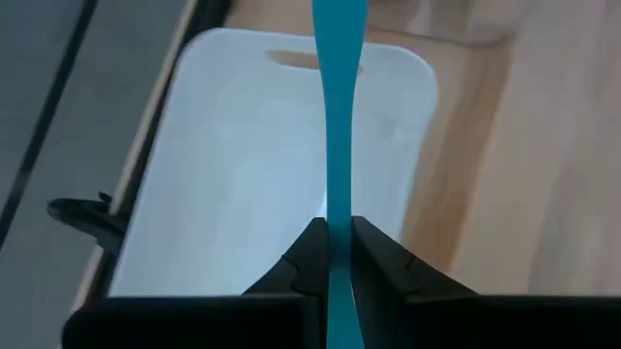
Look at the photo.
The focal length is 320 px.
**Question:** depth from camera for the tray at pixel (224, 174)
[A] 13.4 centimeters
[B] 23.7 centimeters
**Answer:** [B] 23.7 centimeters

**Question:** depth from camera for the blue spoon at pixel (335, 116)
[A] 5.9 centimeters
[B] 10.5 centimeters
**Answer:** [B] 10.5 centimeters

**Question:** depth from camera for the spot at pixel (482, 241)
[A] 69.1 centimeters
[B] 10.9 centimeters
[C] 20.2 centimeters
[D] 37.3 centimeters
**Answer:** [C] 20.2 centimeters

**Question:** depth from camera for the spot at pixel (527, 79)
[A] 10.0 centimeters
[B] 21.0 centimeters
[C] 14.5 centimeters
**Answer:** [B] 21.0 centimeters

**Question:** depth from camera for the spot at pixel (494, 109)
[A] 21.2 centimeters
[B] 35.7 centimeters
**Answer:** [A] 21.2 centimeters

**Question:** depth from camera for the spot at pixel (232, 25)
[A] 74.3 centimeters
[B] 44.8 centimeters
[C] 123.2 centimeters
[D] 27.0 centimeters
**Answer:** [D] 27.0 centimeters

